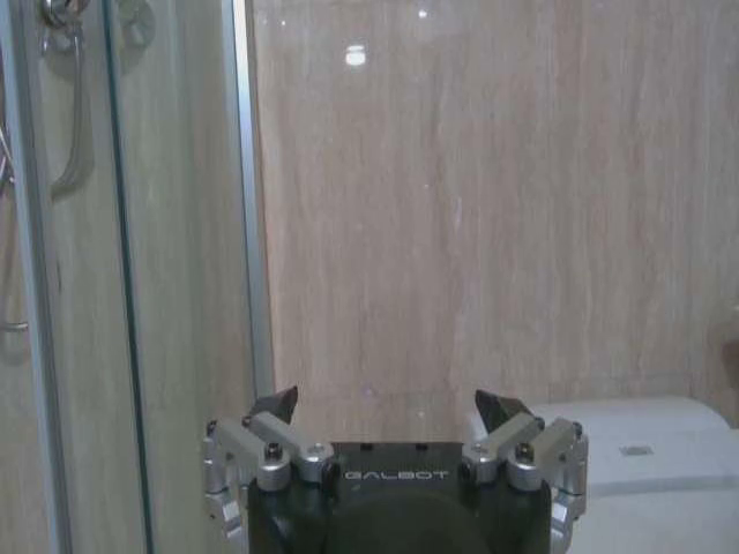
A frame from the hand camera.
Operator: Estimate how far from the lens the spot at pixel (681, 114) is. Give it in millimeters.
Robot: 736 millimeters
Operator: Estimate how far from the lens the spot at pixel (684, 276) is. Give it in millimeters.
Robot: 758 millimeters
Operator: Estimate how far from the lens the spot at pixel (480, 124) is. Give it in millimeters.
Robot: 740 millimeters
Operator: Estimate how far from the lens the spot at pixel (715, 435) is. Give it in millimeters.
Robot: 561 millimeters
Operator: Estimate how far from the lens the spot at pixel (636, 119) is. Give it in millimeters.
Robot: 736 millimeters
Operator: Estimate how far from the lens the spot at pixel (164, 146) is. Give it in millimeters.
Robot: 634 millimeters
